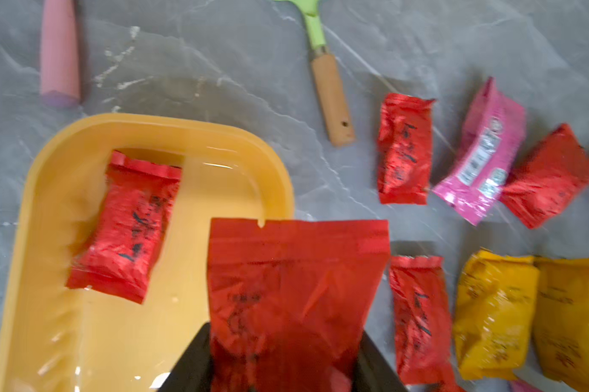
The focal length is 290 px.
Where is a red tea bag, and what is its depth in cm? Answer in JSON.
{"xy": [415, 275], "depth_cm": 26.0}
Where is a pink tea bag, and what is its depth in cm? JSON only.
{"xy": [472, 184], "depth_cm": 27.0}
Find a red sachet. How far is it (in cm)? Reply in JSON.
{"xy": [114, 266], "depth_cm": 20.3}
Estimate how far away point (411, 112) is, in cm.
25.5
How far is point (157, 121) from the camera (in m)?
0.186
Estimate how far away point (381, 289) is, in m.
0.273
